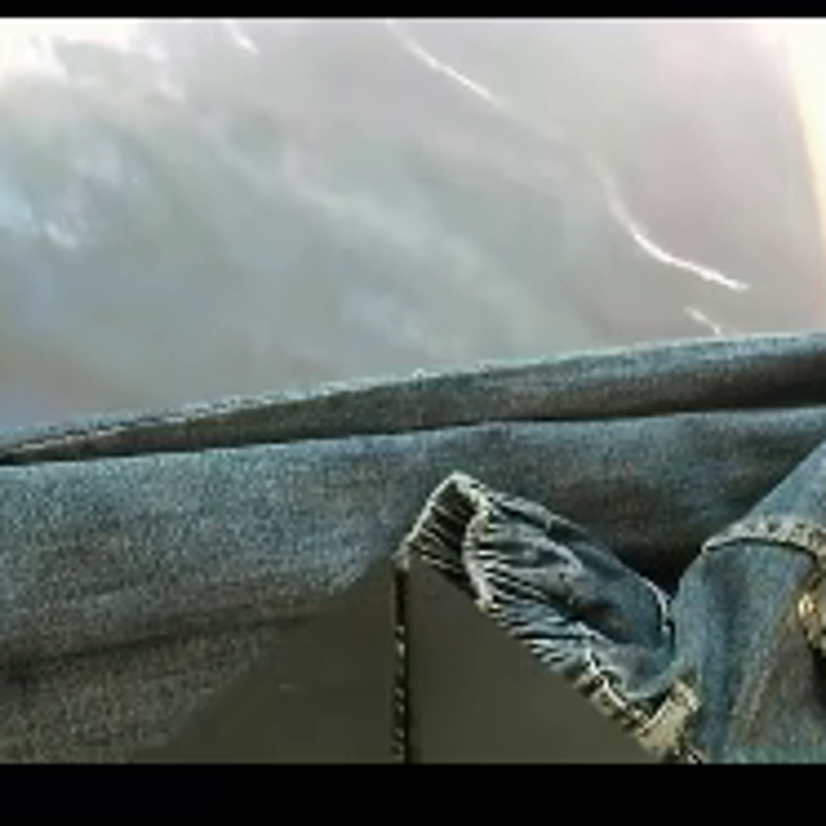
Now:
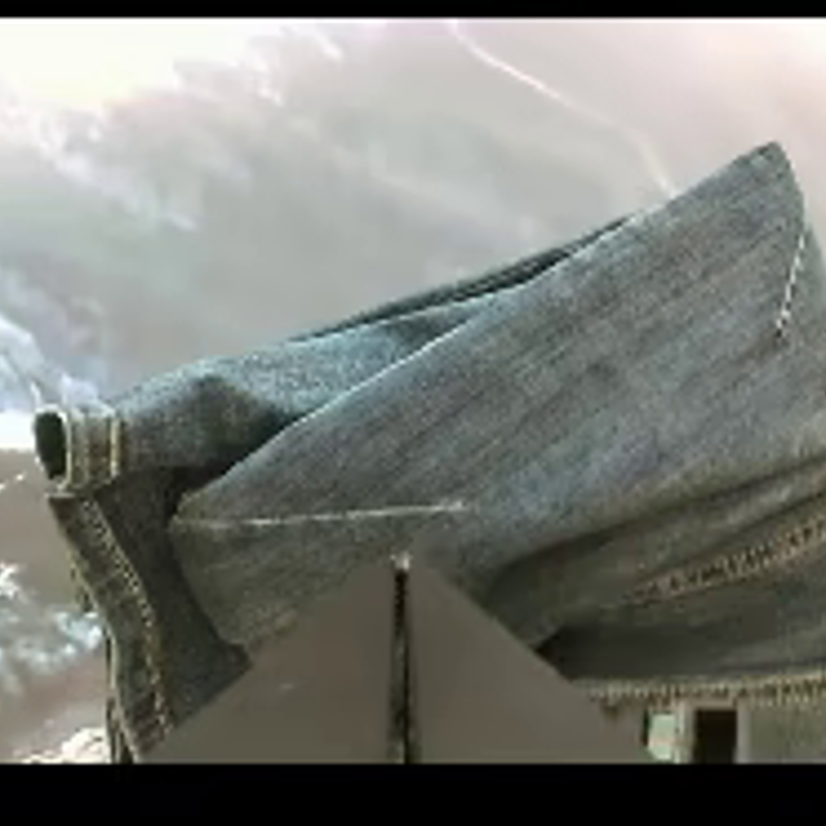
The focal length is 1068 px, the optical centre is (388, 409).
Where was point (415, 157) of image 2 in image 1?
[338, 170]
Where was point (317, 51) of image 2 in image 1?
[227, 37]
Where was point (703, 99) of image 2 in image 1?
[665, 115]
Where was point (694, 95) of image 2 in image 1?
[655, 110]
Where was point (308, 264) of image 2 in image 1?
[211, 294]
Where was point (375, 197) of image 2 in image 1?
[291, 216]
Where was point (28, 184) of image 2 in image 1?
out of view
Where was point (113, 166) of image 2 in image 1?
out of view
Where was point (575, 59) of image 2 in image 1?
[524, 62]
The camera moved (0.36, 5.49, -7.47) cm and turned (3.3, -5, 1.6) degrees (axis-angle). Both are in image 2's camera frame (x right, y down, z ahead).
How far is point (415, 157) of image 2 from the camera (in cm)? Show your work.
In image 1: (338, 170)
Lens distortion: small
With the camera's turn undone = (338, 170) rotated by (-3.3, 5, -1.6) degrees = (426, 234)
Shift in y = 234 - 157 = 77 px
Pixels from centre = 234 - 409 = -175 px
Depth = (focal length * move down - pixels from centre * move ahead) / shift = (1068 * 5.49 - (-175) * (-7.47)) / 77 = (5863.32 - 1307.25) / 77 = 4556.07 / 77 = 59.2 cm
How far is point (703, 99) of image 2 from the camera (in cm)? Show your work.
In image 1: (665, 115)
Lens distortion: small
With the camera's turn undone = (665, 115) rotated by (-3.3, 5, -1.6) degrees = (755, 164)
Shift in y = 164 - 99 = 65 px
Pixels from centre = 164 - 409 = -245 px
Depth = (focal length * move down - pixels from centre * move ahead) / shift = (1068 * 5.49 - (-245) * (-7.47)) / 65 = (5863.32 - 1830.15) / 65 = 4033.17 / 65 = 62.0 cm
